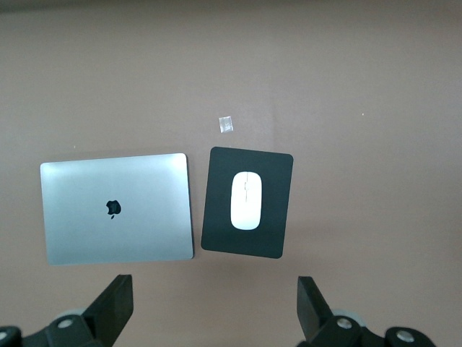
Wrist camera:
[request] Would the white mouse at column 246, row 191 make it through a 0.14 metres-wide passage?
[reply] Yes
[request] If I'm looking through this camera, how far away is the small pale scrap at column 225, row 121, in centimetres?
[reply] 55.2 centimetres, roughly.
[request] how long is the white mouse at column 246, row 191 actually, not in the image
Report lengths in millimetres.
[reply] I'd guess 111 millimetres.
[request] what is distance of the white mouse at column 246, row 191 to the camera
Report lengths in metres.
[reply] About 0.539 metres.
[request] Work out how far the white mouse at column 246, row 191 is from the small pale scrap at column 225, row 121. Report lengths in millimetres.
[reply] roughly 144 millimetres
